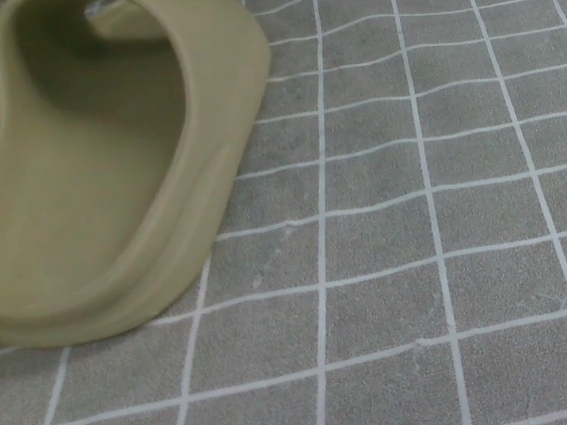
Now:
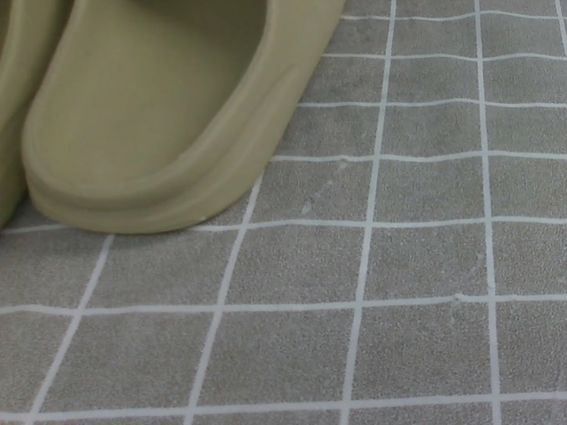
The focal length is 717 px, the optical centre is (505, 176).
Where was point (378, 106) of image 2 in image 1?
[317, 163]
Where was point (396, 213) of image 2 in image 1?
[348, 268]
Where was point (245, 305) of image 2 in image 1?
[209, 391]
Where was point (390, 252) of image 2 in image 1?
[347, 310]
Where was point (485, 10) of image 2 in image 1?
[410, 46]
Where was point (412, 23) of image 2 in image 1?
[340, 72]
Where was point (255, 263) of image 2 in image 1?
[213, 348]
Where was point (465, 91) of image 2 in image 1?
[401, 131]
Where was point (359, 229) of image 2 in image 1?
[313, 293]
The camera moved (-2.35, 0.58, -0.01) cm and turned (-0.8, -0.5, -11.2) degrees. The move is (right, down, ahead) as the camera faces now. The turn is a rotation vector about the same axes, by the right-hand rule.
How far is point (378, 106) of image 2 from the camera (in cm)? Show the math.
Same point in image 1: (317, 163)
Lens distortion: small
Corrected for the turn = (317, 163) rotated by (0.8, 0.5, 11.2) degrees = (331, 117)
Shift in x = 331 - 378 = -47 px
Pixels from centre = 331 - 505 = -174 px
Depth = (focal length * move right - pixels from centre * move ahead) / shift = (717 * (-2.35) - (-174) * (-0.01)) / (-47) = (-1684.95 - 1.74) / (-47) = -1686.69 / (-47) = 35.9 cm
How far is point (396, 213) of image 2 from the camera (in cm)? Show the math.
Same point in image 1: (348, 268)
Lens distortion: small
Corrected for the turn = (348, 268) rotated by (0.8, 0.5, 11.2) degrees = (341, 226)
Shift in x = 341 - 396 = -55 px
Pixels from centre = 341 - 505 = -164 px
Depth = (focal length * move right - pixels from centre * move ahead) / shift = (717 * (-2.35) - (-164) * (-0.01)) / (-55) = (-1684.95 - 1.64) / (-55) = -1686.59 / (-55) = 30.7 cm
